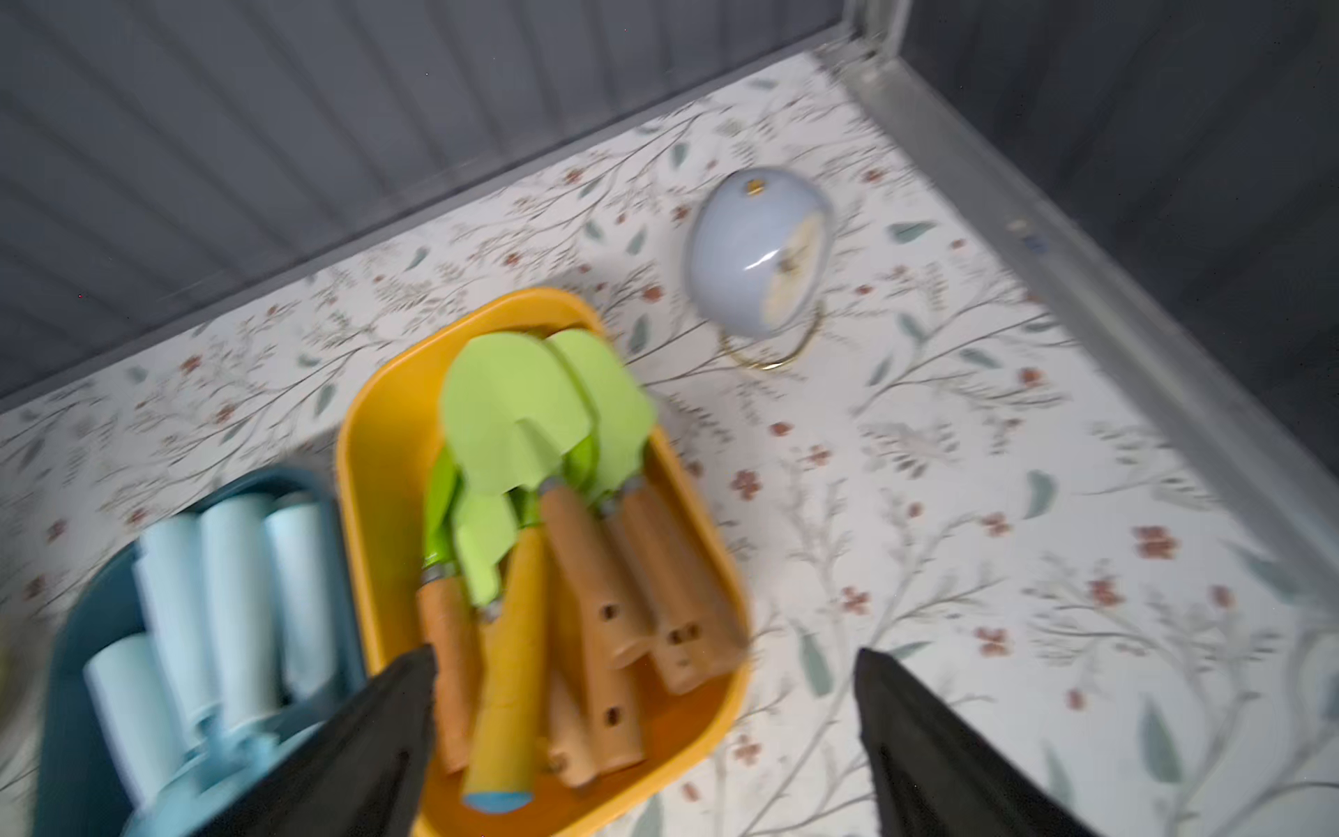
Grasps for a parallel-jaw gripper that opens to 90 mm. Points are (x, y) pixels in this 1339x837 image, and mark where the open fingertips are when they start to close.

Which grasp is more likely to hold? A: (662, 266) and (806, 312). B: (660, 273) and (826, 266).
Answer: A

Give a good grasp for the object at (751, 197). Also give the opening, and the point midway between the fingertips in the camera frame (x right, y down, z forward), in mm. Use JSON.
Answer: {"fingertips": [[674, 255], [839, 248]], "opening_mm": 90, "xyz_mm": [59, -83, 263]}

